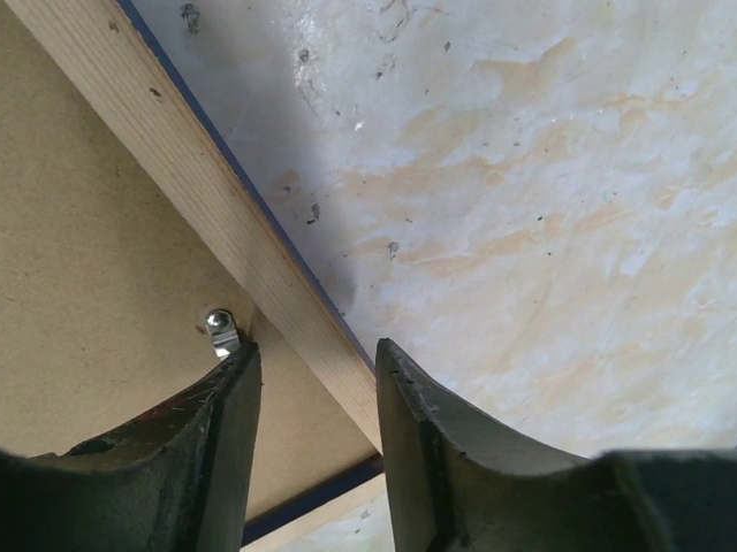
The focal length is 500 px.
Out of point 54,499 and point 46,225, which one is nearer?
point 54,499

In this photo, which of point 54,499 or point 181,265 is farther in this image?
point 181,265

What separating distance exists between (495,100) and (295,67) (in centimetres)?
5.6

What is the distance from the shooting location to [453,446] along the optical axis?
0.073 meters

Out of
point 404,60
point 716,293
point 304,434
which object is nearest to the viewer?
point 404,60

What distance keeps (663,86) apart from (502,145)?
53 mm

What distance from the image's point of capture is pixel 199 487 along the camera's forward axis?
70 millimetres

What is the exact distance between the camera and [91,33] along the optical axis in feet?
0.256

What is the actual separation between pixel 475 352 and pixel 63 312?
146 mm

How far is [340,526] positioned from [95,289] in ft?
0.623

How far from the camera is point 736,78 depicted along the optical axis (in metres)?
0.162

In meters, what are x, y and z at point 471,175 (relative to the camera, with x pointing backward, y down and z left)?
(-0.149, -0.029, -0.030)

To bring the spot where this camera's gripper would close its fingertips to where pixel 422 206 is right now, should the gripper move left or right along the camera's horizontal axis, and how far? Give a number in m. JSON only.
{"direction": "right", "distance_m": 0.031}

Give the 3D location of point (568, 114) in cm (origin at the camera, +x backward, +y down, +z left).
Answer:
(-14.8, -4.7, -5.7)

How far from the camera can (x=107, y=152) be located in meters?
0.101

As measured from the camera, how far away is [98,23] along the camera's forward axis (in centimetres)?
7.8

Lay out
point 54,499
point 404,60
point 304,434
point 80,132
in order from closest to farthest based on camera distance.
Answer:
1. point 54,499
2. point 80,132
3. point 404,60
4. point 304,434

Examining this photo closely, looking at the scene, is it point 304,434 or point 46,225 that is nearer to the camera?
point 46,225

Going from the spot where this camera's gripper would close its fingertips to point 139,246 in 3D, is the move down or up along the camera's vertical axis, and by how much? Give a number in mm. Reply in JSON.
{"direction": "up", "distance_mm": 29}

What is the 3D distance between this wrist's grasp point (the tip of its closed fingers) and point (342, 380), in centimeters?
1.5

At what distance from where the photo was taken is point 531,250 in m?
0.177

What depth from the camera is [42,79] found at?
0.089 m

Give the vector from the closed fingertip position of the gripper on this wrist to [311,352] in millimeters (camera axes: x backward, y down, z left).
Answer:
(5, 1, 1)

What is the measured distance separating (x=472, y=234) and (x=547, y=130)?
37 millimetres

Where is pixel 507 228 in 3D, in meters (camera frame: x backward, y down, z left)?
(-0.166, -0.016, -0.045)

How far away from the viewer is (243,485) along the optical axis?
0.108 metres

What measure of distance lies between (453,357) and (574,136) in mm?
91
